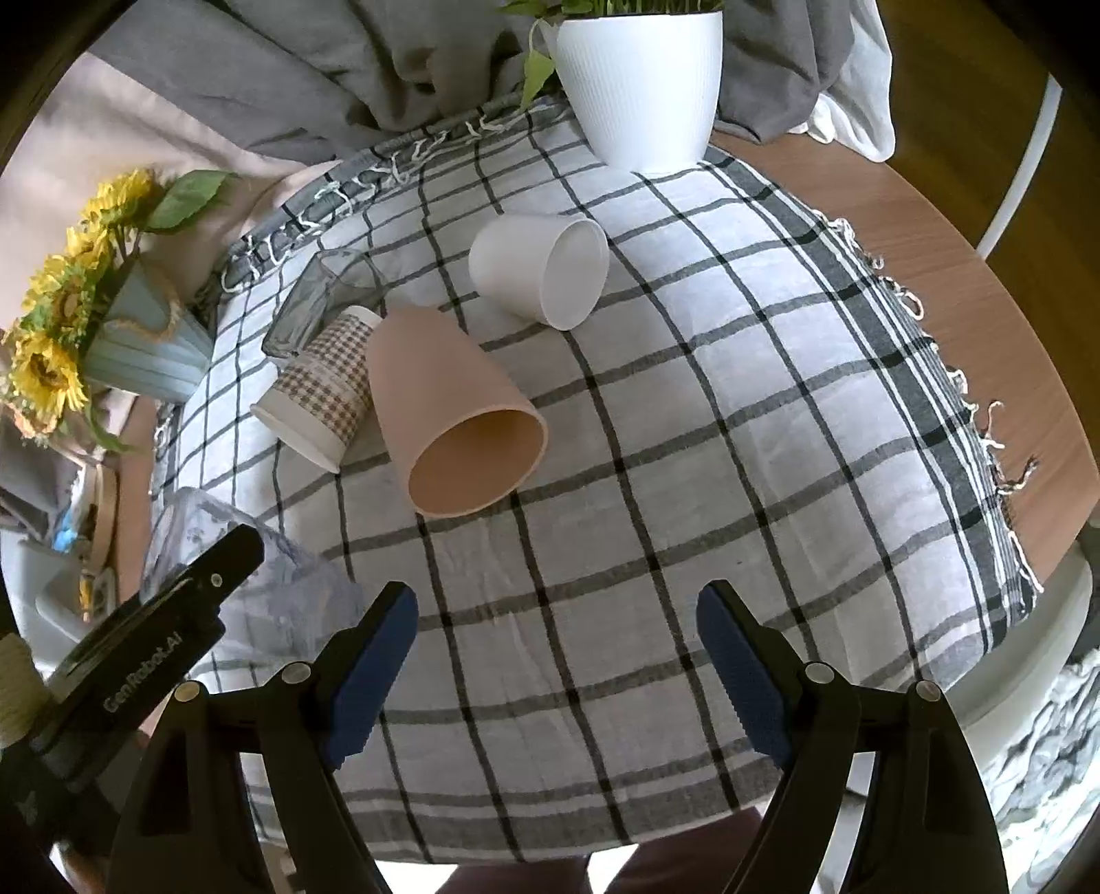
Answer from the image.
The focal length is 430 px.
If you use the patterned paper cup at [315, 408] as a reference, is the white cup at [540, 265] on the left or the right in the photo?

Right.

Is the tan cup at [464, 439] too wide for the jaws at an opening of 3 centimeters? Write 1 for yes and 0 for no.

1

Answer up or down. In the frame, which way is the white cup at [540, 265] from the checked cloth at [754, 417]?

Up.

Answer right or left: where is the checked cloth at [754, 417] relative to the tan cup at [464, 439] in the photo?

Right.

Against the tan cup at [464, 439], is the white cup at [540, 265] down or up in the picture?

Up.

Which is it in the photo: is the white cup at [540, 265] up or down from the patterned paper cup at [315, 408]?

Up.

